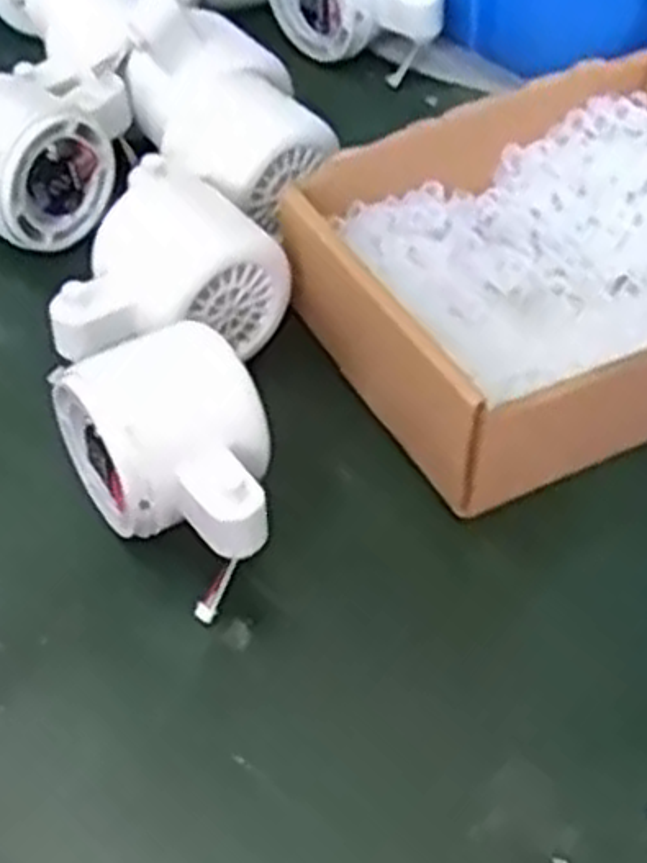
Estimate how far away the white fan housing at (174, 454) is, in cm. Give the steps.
Edge pixels: (105, 349), (210, 624)
Actual size ~ 9.4 cm
Size in pixels = sqrt((210 - 105)**2 + (624 - 349)**2) = 294 px
Focal length ~ 1140 px
Distance = focal length * actual size / size in pixels = 1140 * 9.4 / 294 = 36.4 cm
